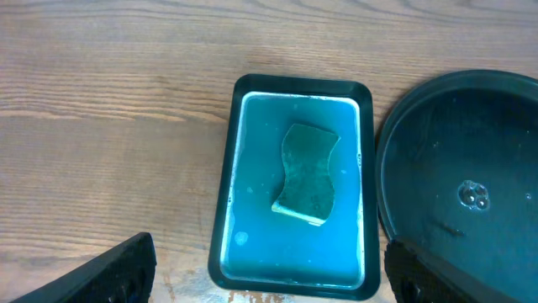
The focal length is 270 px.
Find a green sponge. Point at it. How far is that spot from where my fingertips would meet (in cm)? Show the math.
Where the fingertips would meet: at (268, 248), depth ≈ 9.5 cm
Green sponge: at (305, 200), depth ≈ 32.5 cm
Forward = object depth - fingertip depth = 32.5 - 9.5 = 23.0 cm
Right of the fingertips ≈ 4.2 cm
Down from the fingertips ≈ 2.4 cm
Total distance = sqrt(forward^2 + right^2 + down^2) = sqrt(23.0^2 + 4.2^2 + 2.4^2) = 23.5 cm
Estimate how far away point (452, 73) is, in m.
0.403
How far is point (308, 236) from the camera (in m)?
0.335
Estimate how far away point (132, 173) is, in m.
0.368
